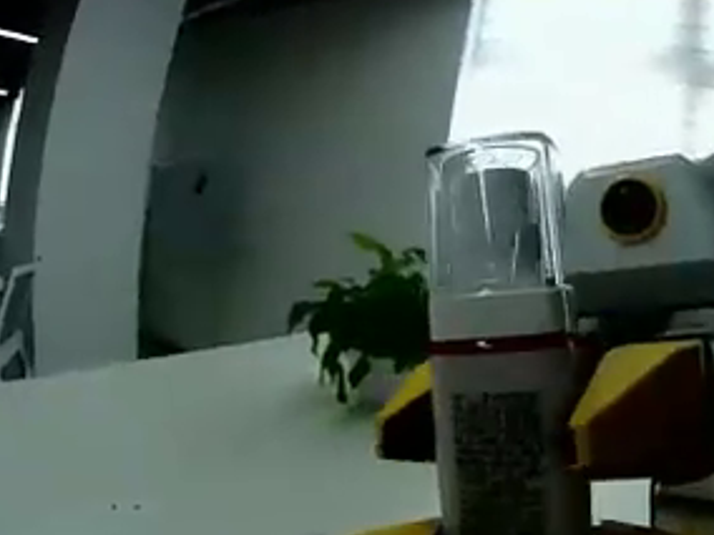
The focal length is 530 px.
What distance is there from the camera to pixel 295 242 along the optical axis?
10.265ft

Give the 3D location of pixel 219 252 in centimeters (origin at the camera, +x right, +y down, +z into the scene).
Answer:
(-91.6, -10.1, 344.9)

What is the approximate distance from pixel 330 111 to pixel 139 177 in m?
1.215

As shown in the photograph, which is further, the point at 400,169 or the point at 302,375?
the point at 400,169

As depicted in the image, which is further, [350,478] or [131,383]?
[131,383]

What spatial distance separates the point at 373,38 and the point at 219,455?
2.626m

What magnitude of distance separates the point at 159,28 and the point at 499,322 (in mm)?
3345

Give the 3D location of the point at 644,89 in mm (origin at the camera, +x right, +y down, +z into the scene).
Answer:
(1284, -857, 2107)

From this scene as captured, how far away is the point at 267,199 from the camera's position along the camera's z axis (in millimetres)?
3238

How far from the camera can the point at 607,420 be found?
0.269 ft

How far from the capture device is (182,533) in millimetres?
583

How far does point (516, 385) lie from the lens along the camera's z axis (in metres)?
0.090

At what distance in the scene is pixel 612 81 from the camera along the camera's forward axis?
7.208 feet

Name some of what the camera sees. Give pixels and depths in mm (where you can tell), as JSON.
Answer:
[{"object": "table", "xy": [3, 486]}, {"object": "pump bottle", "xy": [511, 410], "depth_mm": 91}]

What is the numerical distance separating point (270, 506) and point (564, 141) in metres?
2.196

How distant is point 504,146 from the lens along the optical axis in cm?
10.0

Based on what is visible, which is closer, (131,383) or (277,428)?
(277,428)

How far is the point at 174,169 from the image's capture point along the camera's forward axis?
12.199ft
